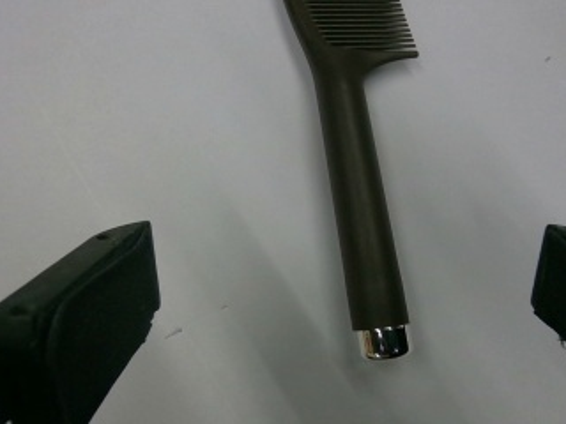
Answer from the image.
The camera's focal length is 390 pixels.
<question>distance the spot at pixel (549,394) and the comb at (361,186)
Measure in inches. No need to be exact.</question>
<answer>4 inches</answer>
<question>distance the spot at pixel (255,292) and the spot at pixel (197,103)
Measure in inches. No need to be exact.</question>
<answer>3 inches</answer>
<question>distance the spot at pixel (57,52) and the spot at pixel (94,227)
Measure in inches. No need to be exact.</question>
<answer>3 inches</answer>
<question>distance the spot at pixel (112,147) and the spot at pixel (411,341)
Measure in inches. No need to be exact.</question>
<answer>5 inches</answer>
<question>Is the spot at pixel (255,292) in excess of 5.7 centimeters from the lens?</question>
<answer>yes</answer>
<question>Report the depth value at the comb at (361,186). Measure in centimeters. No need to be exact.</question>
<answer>13 centimeters</answer>
